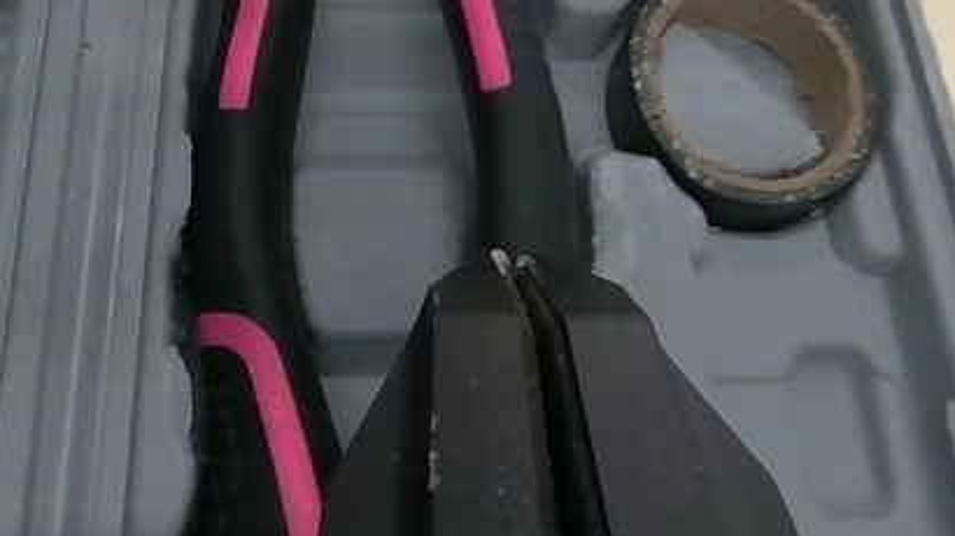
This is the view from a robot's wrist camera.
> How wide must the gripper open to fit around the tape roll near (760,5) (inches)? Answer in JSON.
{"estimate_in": 1.7}
